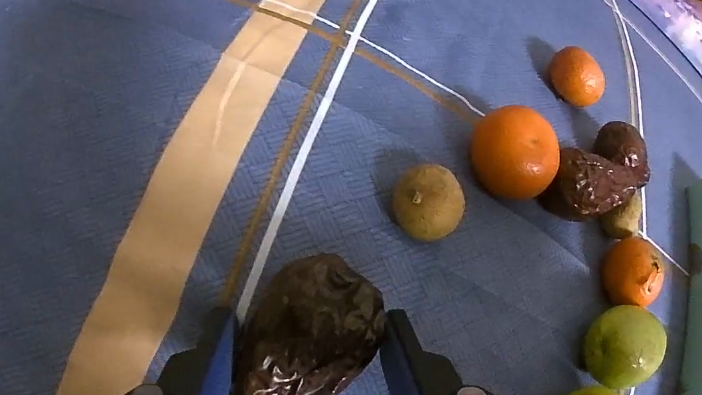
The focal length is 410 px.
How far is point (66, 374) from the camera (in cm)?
10.7
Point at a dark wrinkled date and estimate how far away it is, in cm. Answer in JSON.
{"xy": [317, 326], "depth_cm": 10.3}
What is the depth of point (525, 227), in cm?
15.8
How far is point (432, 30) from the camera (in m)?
0.184
